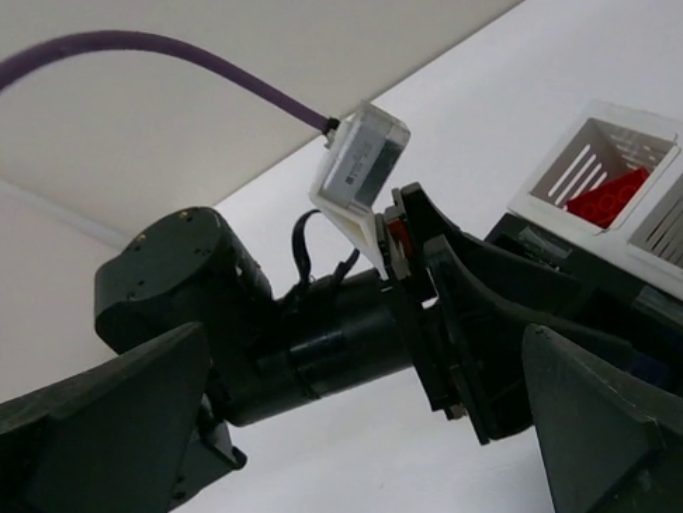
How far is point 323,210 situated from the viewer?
23.6 cm

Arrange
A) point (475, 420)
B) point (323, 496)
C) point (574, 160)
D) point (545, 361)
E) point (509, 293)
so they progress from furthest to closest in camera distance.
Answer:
1. point (323, 496)
2. point (574, 160)
3. point (509, 293)
4. point (475, 420)
5. point (545, 361)

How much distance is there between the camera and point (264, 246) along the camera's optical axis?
0.887m

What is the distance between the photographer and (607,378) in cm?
9.9

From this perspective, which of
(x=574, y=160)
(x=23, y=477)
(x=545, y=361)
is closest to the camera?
(x=23, y=477)

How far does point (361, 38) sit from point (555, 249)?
52.8cm

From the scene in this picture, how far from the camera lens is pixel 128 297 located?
0.231 metres

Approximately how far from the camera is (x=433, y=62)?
806 millimetres

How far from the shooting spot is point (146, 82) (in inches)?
33.83

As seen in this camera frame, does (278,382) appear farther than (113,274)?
Yes

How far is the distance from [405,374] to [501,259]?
0.956ft

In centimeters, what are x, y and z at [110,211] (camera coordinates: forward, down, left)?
(111.3, -8.8, 44.9)

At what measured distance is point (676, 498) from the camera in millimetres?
67

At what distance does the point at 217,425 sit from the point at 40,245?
3.014 ft

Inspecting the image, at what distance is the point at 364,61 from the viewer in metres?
0.816

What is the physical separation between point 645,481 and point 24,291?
1.094m

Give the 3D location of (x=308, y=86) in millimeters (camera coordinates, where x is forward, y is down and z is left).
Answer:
(855, -260, 49)

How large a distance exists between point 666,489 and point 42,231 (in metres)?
1.167

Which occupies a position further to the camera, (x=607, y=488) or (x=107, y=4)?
(x=107, y=4)

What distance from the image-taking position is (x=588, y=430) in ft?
0.320

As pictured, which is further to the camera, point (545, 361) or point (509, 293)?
point (509, 293)

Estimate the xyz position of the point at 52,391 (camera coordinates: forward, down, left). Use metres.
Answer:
(0.100, 0.024, 0.051)

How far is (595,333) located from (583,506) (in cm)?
16.8
